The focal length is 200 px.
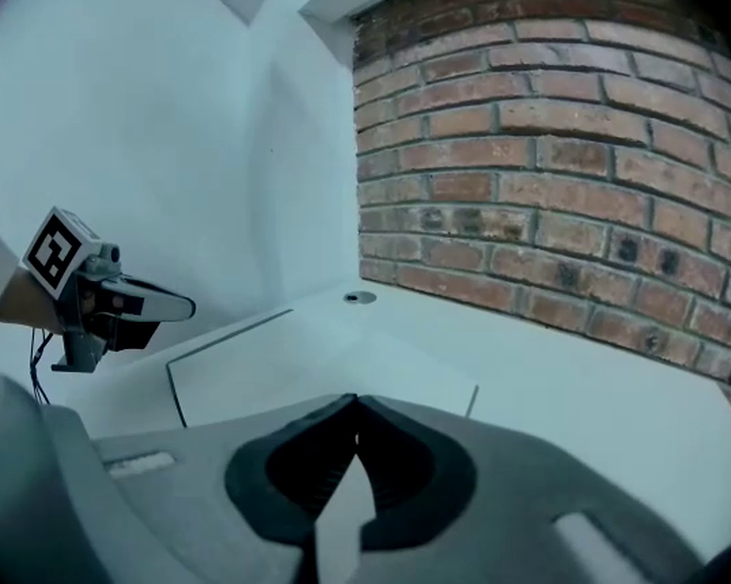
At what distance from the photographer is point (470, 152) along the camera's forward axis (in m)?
0.292

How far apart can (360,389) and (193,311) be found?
0.661ft

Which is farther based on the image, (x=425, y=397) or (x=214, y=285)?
(x=214, y=285)

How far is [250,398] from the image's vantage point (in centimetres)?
17.3

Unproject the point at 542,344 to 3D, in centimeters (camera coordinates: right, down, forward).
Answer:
(26.2, 7.5, 24.8)

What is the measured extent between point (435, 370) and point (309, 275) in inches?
12.99

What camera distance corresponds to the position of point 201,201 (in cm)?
27.0

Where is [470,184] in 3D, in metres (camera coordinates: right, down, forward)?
(0.179, -0.183, 0.310)

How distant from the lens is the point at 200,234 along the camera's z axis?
0.922ft

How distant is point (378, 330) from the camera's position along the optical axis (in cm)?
30.0

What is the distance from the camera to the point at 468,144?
290mm

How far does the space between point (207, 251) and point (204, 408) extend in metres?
0.258

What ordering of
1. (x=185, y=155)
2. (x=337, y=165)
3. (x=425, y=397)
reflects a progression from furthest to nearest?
(x=337, y=165) → (x=185, y=155) → (x=425, y=397)

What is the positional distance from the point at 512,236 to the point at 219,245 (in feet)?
1.609

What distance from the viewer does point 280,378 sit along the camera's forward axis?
0.665 ft

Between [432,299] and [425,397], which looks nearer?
[425,397]

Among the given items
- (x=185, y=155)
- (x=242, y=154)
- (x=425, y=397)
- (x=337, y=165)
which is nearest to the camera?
(x=425, y=397)

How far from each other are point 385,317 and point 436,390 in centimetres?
16.7

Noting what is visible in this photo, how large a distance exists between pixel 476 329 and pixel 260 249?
399 millimetres

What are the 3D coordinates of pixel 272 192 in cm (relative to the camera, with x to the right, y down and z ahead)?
(-17.2, -18.9, 34.5)

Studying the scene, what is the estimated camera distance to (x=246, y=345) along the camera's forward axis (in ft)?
0.839

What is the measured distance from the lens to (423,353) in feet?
0.808

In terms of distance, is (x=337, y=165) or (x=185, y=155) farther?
(x=337, y=165)
